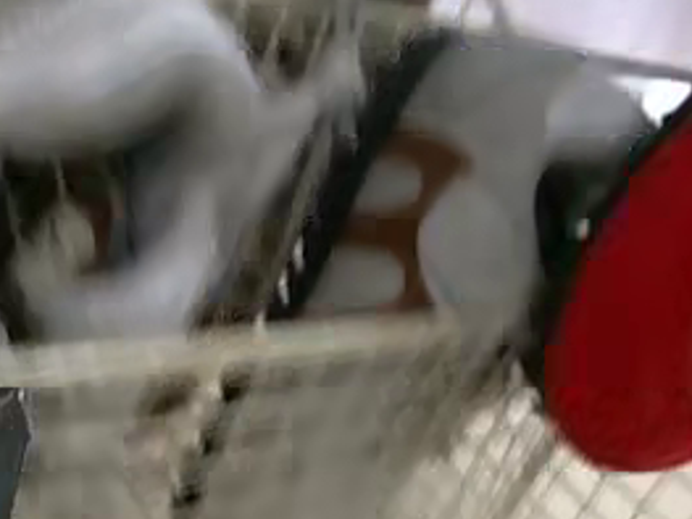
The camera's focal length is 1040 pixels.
### Find the depth of the spot at x=338, y=472. Answer in meters. Leave out the unit.
0.225

### I want to know how far the spot at x=577, y=175 is from the camera. Answer in meters. Leave out the unit.
0.204

### How far off is the spot at x=553, y=341 from the spot at x=577, y=175? Answer in meters. Leave out the unit.
0.034

### Can you estimate how far the spot at x=317, y=212 is from the spot at x=540, y=138? Answer in meters. Leave out the unit.
0.046

### The spot at x=617, y=341 and the spot at x=338, y=472: distance? Answer in meters. Leave out the unit.
0.071

### depth of the spot at x=561, y=327
Answer in meters. Leave out the unit.
0.191

### Along the viewing direction, how far away is the spot at x=540, y=138? Answer in meters. Leave out the unit.
0.203

### What's the z-distance of the spot at x=317, y=212 from the camera? Answer in meters. Leave out the unit.
0.212

